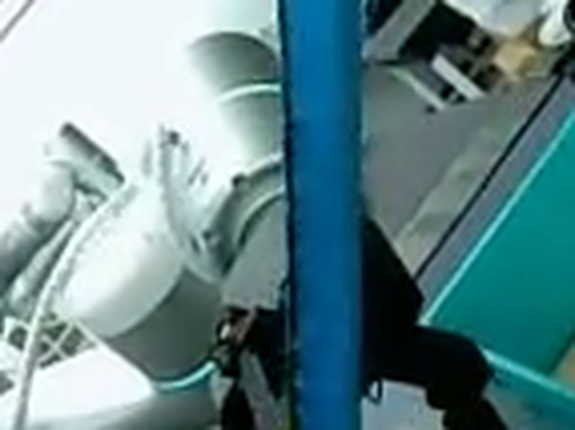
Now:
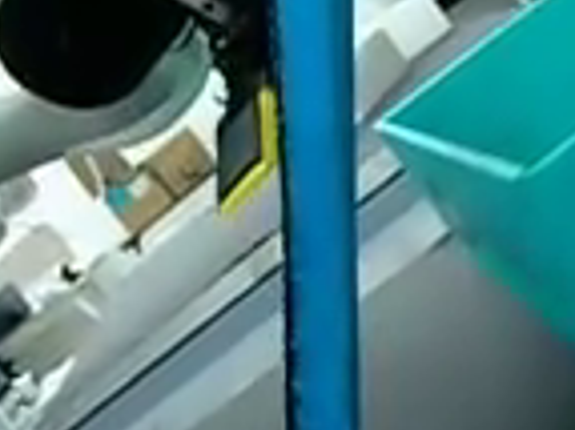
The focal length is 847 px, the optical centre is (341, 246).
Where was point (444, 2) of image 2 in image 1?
hidden
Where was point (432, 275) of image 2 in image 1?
out of view
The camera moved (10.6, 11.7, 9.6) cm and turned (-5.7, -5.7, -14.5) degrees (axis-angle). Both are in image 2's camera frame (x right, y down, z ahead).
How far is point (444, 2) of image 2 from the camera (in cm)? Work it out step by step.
Same point in image 1: hidden, so can't triangulate
Depth ≈ 437.1 cm
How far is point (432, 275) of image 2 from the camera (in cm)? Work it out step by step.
Same point in image 1: out of view, so can't triangulate
Depth ≈ 72.4 cm
